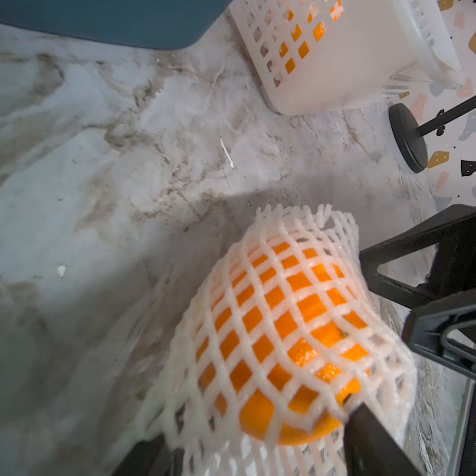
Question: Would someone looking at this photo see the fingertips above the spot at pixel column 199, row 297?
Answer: no

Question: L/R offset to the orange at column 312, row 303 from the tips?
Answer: 15mm right

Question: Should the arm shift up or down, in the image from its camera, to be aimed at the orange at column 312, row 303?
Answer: up

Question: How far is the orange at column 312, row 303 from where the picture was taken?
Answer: 90mm

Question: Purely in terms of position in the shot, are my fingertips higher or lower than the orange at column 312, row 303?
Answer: lower

